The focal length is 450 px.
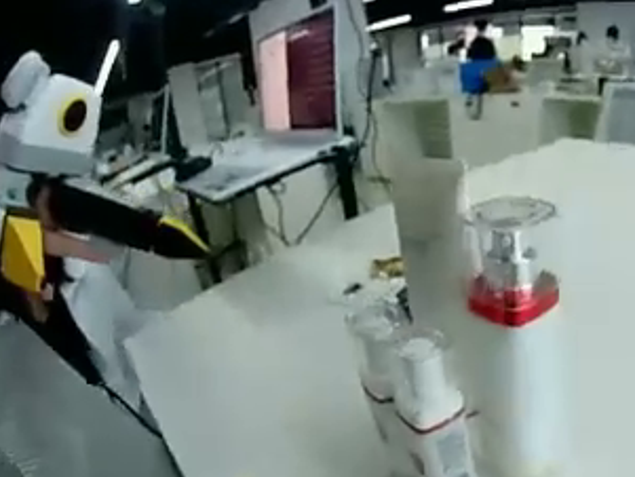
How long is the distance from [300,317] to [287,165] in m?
0.314

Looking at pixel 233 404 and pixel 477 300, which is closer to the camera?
pixel 477 300

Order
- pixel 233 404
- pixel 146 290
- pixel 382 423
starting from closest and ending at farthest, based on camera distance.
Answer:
pixel 382 423
pixel 233 404
pixel 146 290

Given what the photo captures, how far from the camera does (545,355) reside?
188mm

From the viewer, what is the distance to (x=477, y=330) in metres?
0.198

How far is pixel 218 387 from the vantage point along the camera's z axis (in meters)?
0.419

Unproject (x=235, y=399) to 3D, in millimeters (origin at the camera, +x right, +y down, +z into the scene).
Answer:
(-84, 142, 392)

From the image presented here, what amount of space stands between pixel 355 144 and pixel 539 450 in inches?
25.79

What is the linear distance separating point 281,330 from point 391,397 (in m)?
0.292

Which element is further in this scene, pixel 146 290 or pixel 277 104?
pixel 146 290

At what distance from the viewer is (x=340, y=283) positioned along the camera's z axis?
55.6cm

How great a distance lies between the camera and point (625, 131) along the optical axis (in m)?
1.512

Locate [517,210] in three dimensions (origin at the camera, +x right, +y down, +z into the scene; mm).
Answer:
(88, -14, 184)

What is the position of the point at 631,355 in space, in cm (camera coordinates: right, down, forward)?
(24.7, 9.2, 28.2)

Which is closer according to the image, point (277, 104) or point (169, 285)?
point (277, 104)

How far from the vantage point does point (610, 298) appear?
1.195ft

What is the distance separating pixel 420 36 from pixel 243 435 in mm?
5758

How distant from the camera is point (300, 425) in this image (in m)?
0.334

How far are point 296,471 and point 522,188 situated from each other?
25.70 inches

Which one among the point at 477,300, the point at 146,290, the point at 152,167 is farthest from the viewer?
the point at 146,290

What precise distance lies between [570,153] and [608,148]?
11.0 cm

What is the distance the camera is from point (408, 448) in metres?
0.204

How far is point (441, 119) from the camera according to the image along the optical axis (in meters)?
3.773
